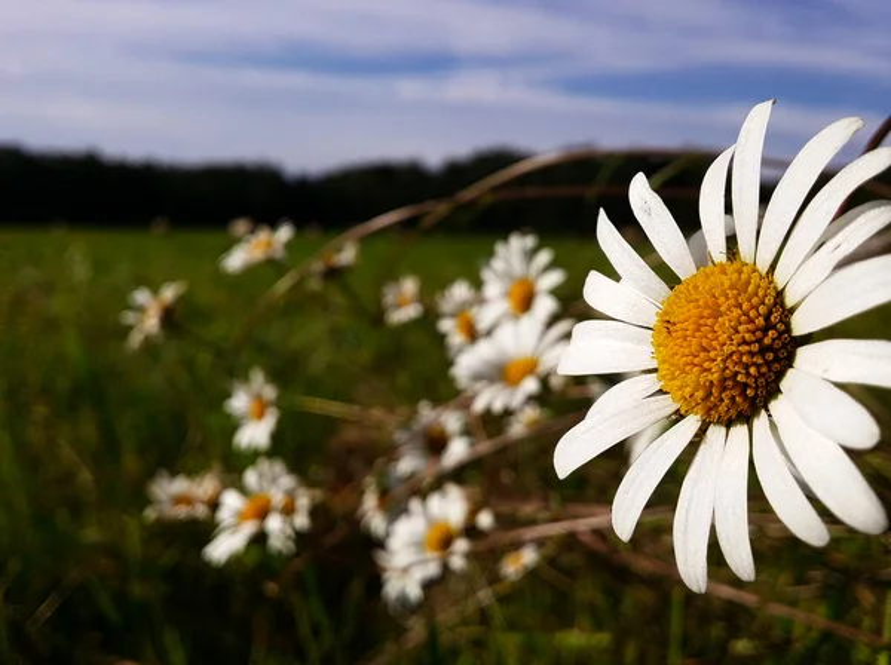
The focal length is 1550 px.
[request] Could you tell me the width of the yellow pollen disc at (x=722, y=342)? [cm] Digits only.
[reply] 1.4
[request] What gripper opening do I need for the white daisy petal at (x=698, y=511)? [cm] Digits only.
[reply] 0.3
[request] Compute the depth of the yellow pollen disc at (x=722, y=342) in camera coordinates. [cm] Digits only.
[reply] 16.0
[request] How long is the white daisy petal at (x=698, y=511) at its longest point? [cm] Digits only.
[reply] 1.5
